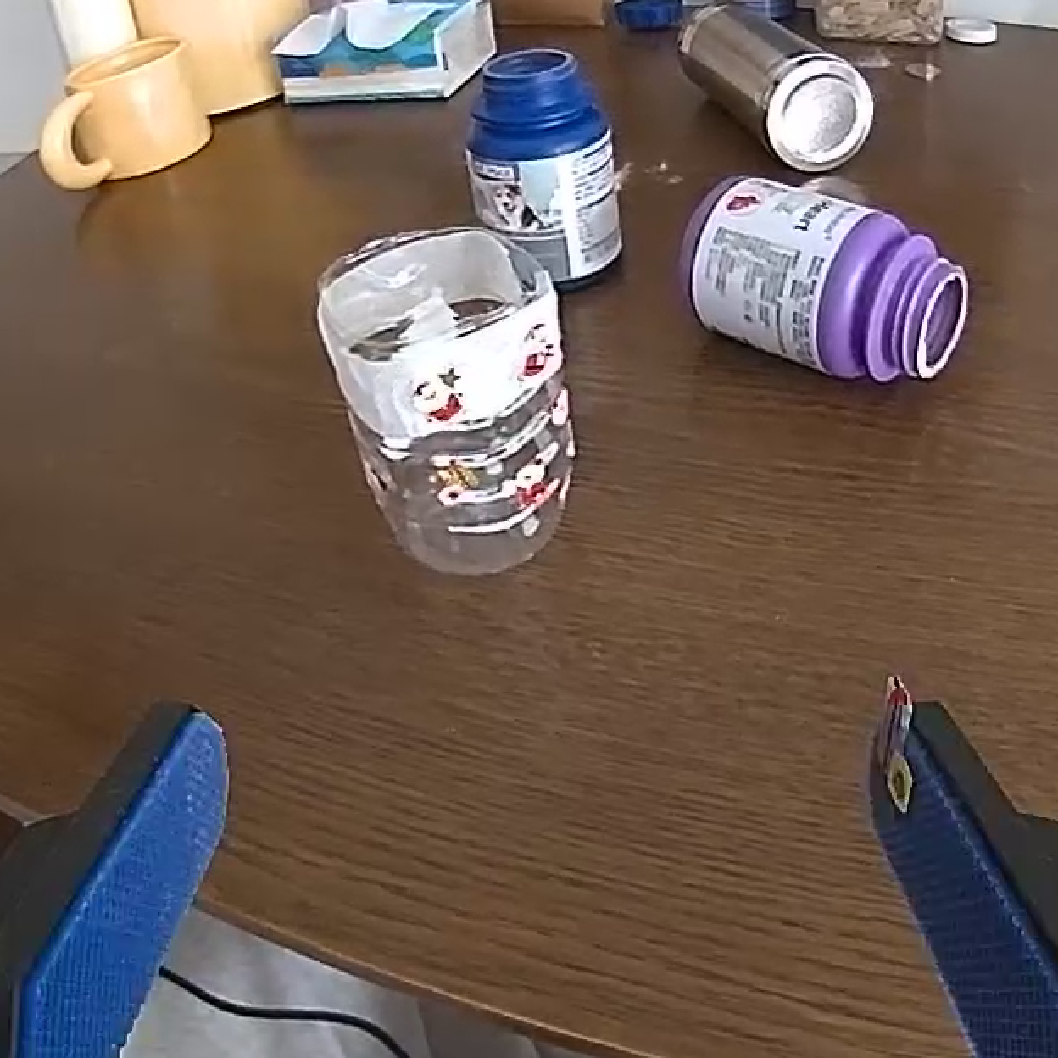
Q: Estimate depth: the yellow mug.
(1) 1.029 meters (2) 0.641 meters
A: (2) 0.641 meters
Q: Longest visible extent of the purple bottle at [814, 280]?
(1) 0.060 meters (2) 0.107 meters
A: (2) 0.107 meters
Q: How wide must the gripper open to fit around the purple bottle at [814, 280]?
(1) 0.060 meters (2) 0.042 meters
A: (1) 0.060 meters
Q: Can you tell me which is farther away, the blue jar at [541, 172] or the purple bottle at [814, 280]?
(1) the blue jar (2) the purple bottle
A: (1) the blue jar
